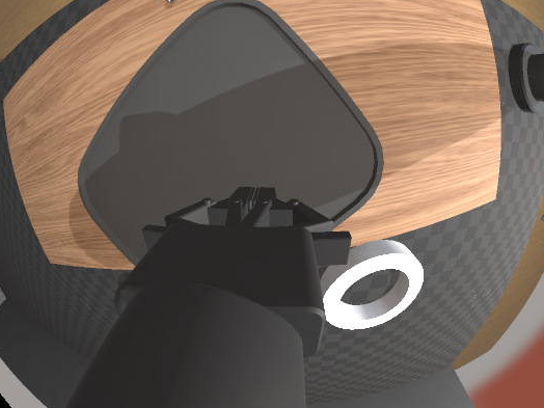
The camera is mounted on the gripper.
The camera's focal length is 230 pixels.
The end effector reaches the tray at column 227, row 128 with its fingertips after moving 3 cm left, 4 cm up and 4 cm forward.
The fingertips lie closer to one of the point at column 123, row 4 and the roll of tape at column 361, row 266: the roll of tape.
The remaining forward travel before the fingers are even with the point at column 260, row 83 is 4 cm.
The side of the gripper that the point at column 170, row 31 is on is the left.
